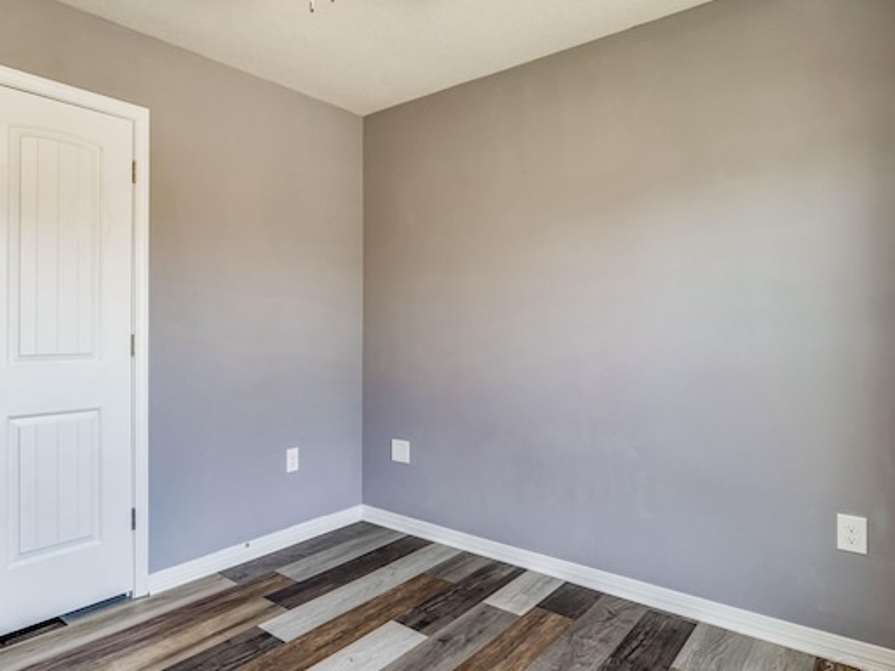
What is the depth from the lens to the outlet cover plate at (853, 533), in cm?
202.5
